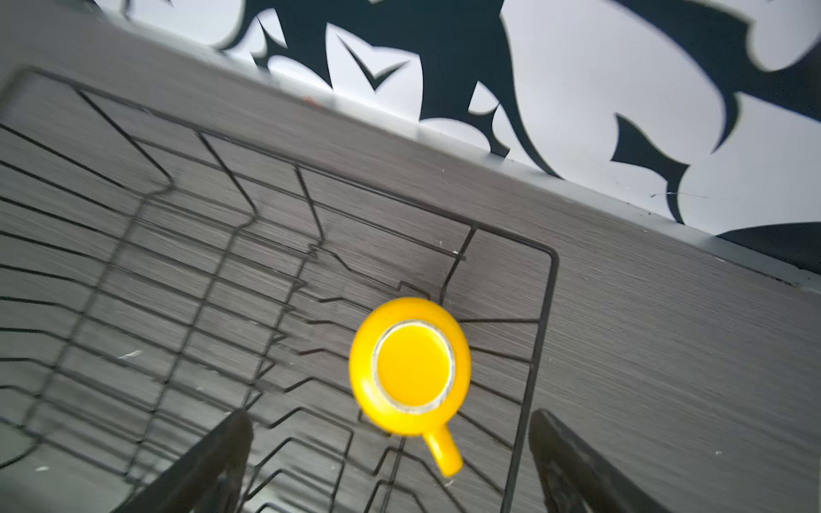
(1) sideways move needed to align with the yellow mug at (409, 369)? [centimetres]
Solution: right by 1.2 cm
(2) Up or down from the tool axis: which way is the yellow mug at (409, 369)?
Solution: down
